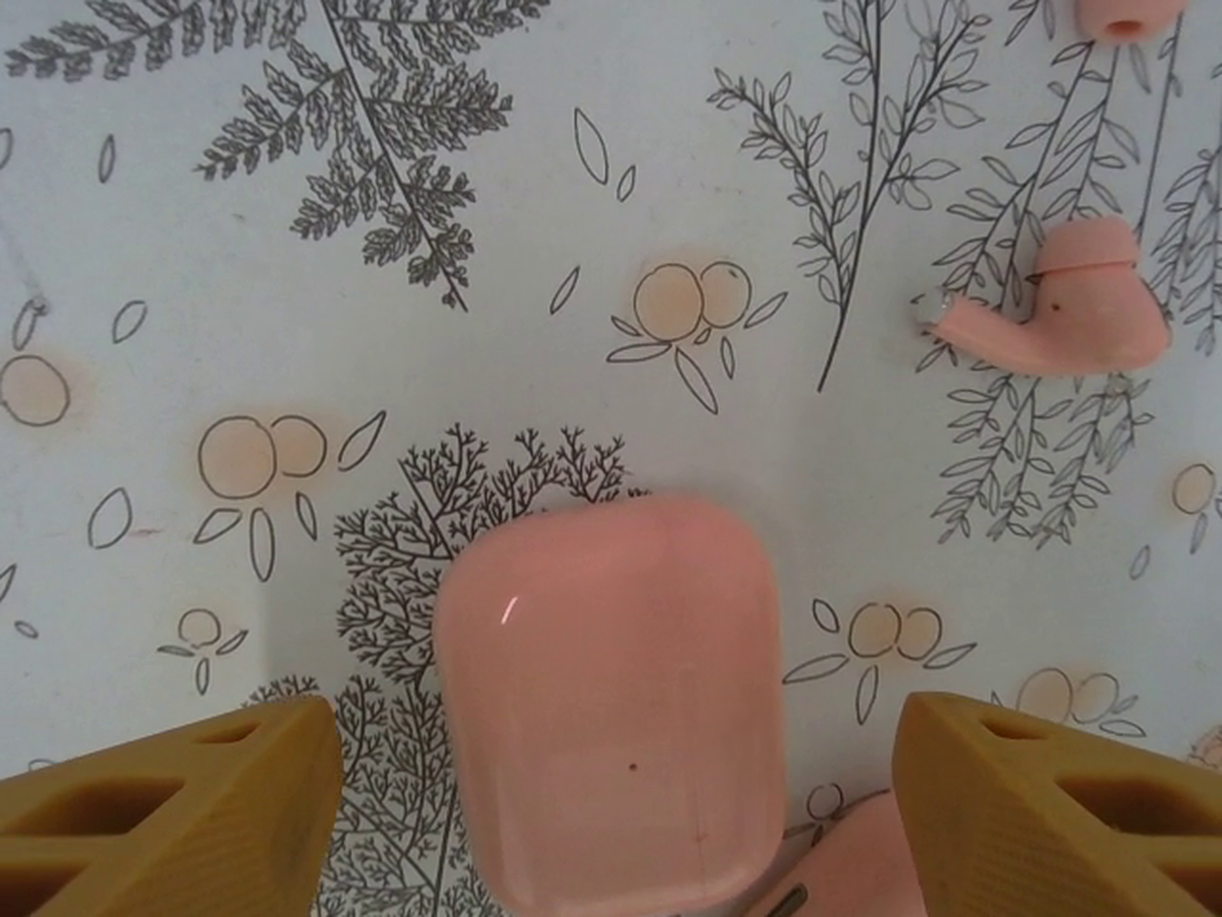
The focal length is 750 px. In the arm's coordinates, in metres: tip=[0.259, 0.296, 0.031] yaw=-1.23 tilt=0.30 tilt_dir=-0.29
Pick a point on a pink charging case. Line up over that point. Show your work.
Pink charging case: at (608, 631)
Where the gripper would land: (617, 731)
Offset right in the picture ~ -0.001 m
Offset up in the picture ~ 0.013 m
Picture right, in the arm's axes = (cos(yaw), sin(yaw)) = (cos(-1.23), sin(-1.23)) = (0.334, -0.942)
Picture up, in the arm's axes = (-sin(yaw), cos(yaw)) = (0.942, 0.334)
Move = offset right * picture right + offset up * picture up = -0.001 * (0.334, -0.942) + 0.013 * (0.942, 0.334) = (0.012, 0.005) m
Goal = tip + move = (0.259, 0.296) + (0.012, 0.005) = (0.271, 0.301) m
Distance to move = sqrt(0.012**2 + 0.005**2) = 0.013 m
Already lined up (within 0.02 m)? 0.013 < 0.02, so yes
